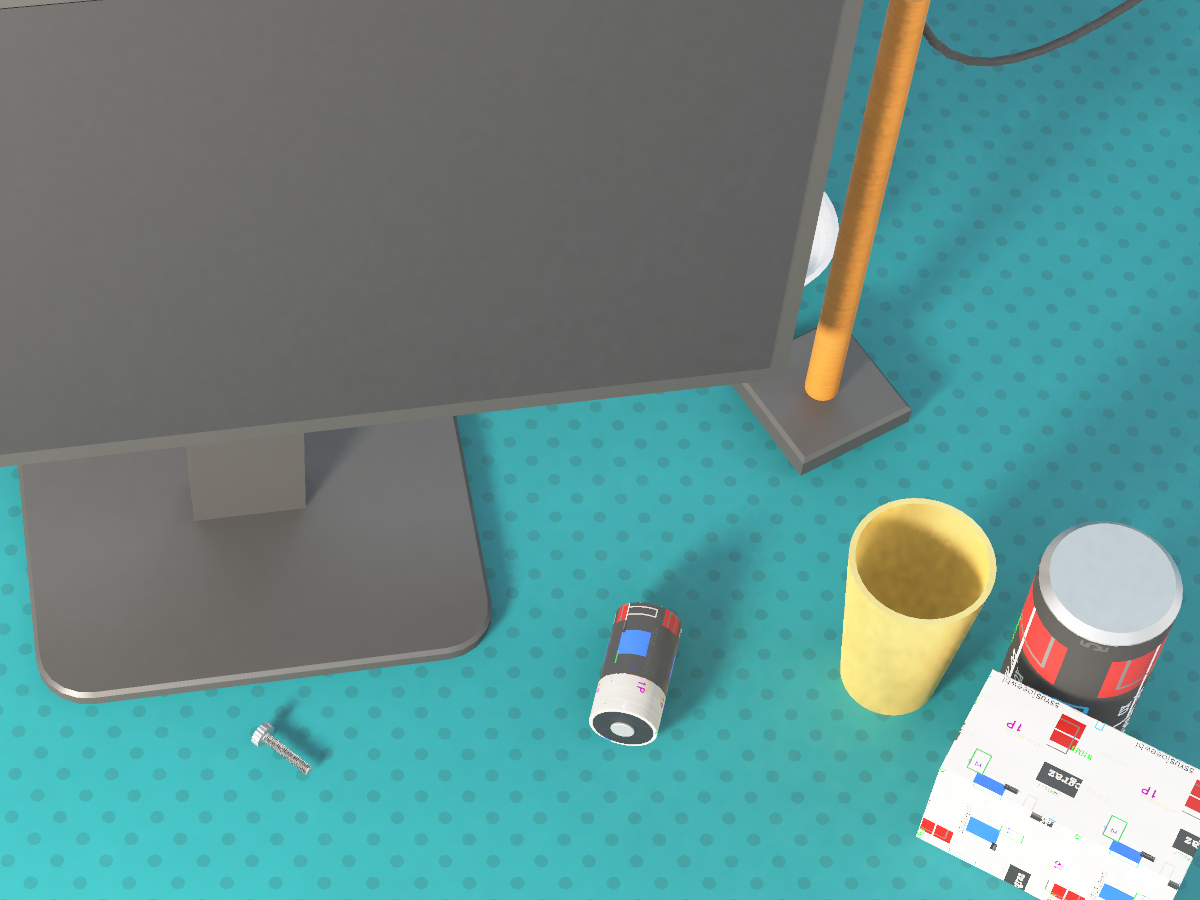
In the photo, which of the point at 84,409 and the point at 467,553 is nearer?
the point at 84,409

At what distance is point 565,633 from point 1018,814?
24.5 centimetres

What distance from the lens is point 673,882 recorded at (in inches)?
55.01

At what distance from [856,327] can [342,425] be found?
12.26 inches

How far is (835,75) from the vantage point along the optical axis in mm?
1262

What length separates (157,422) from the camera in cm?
138.2

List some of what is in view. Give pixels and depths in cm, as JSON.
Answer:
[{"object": "cup", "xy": [914, 581], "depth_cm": 144.3}, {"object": "monitor", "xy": [359, 286], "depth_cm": 132.3}]

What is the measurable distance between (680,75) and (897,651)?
1.009 feet

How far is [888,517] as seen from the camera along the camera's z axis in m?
1.40

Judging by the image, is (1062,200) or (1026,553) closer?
(1026,553)

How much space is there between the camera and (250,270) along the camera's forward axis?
1.30m

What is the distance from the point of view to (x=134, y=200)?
4.085ft

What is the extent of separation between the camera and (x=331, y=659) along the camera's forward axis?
4.720 feet

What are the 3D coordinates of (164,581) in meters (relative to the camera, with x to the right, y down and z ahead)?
(-0.211, 0.064, 1.456)

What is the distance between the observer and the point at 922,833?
141.3cm

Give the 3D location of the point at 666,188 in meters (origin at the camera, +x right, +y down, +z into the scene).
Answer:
(0.029, -0.114, 1.305)

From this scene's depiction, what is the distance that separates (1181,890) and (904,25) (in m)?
0.43

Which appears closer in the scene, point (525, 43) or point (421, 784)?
point (525, 43)
